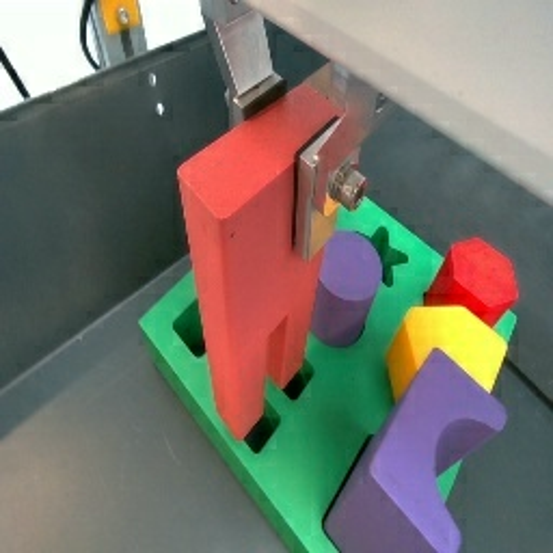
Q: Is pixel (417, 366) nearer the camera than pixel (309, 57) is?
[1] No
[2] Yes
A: [2]
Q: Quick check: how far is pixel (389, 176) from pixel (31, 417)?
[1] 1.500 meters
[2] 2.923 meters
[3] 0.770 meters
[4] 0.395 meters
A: [4]
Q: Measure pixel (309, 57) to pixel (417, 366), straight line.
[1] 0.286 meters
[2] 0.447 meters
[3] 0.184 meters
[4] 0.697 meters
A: [1]
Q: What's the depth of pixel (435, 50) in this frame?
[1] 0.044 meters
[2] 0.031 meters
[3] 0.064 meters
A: [3]
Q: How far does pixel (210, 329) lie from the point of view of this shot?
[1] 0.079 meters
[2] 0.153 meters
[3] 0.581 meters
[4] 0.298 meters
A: [2]
